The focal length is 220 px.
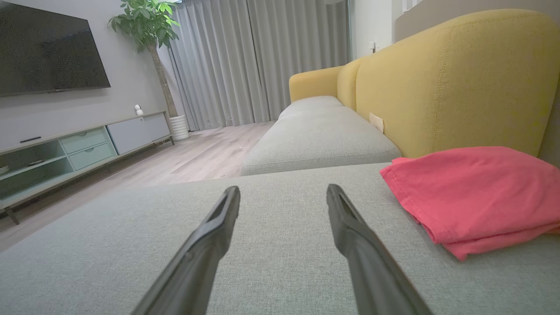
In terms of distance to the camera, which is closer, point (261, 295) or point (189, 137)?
point (261, 295)

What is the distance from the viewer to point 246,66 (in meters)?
3.683

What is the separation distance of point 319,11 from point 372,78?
116.95 inches

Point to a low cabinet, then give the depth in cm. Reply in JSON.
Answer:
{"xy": [87, 140], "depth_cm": 193.8}

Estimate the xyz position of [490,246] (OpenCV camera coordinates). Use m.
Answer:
(0.212, 0.072, 0.207)

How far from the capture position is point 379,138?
0.754 meters

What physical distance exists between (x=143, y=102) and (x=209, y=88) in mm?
1184

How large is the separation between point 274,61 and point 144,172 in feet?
8.874

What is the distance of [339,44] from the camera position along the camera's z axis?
3.383 metres

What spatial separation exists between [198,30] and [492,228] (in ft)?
14.636

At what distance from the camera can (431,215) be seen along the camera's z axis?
25.4 cm

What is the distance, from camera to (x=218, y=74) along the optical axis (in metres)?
3.800

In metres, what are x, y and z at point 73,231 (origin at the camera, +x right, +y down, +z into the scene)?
(-0.402, 0.111, 0.404)

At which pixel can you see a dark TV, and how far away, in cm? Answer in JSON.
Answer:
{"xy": [47, 47], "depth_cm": 183.3}

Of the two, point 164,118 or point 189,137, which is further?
point 189,137

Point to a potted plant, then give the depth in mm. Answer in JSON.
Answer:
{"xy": [145, 22], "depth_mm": 2780}

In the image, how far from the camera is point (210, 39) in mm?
3592

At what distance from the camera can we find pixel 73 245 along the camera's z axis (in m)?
0.356

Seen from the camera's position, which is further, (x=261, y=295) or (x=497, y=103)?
(x=497, y=103)

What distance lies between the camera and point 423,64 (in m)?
0.566
